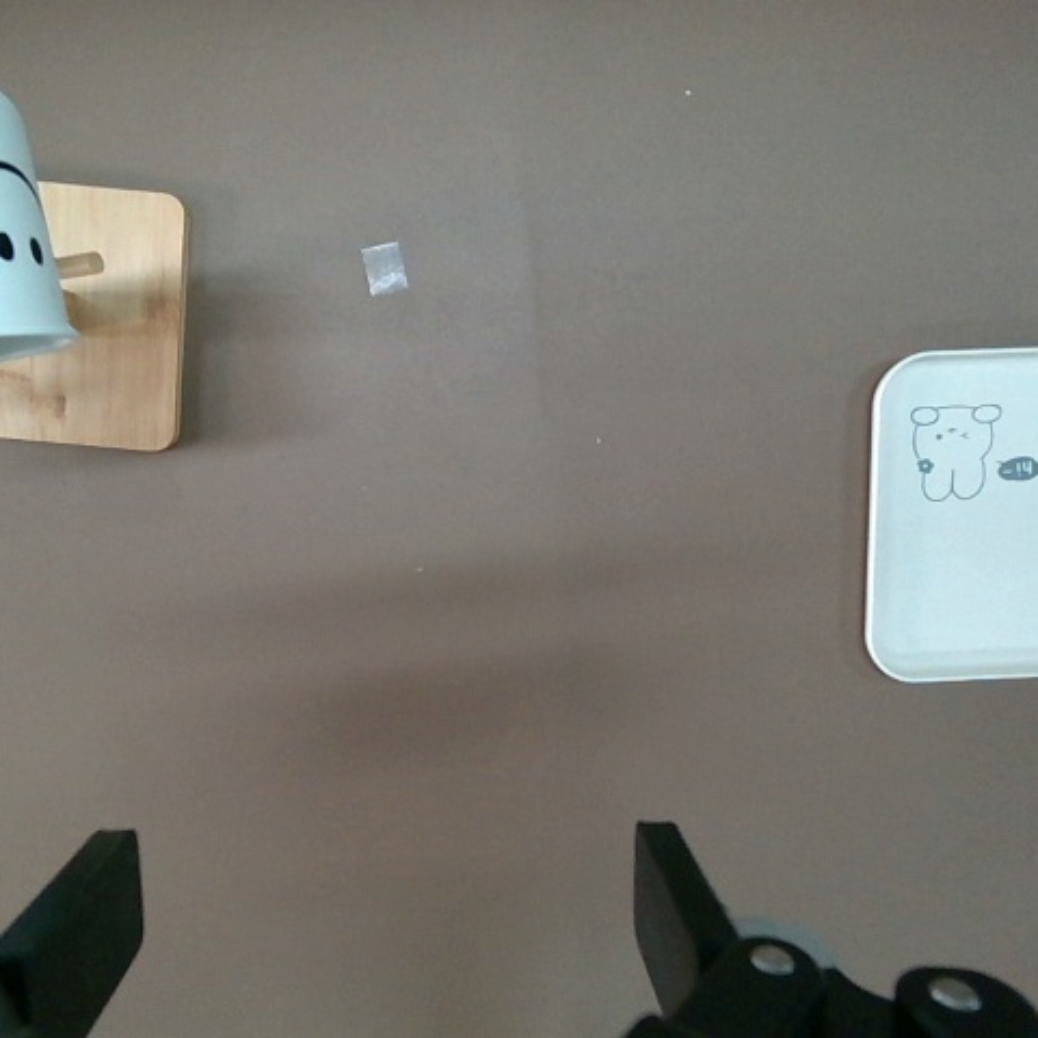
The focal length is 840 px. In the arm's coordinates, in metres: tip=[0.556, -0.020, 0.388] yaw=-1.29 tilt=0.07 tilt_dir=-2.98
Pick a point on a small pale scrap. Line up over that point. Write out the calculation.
Small pale scrap: at (388, 269)
Spot straight below the gripper: (436, 525)
Gap right in the image ≈ -0.027 m
Gap up in the image ≈ 0.165 m
Image right, in the arm's axes = (cos(yaw), sin(yaw)) = (cos(-1.29), sin(-1.29)) = (0.277, -0.961)
Image up, in the arm's axes = (-sin(yaw), cos(yaw)) = (0.961, 0.277)
Move = gap right * image right + gap up * image up = -0.027 * (0.277, -0.961) + 0.165 * (0.961, 0.277) = (0.151, 0.072) m
Target = tip + move = (0.556, -0.020) + (0.151, 0.072) = (0.707, 0.052) m
Distance to move = sqrt(0.151^2 + 0.072^2) = 0.167 m
Lined up to begin with (within 0.02 m)? 0.167 >= 0.02, so no
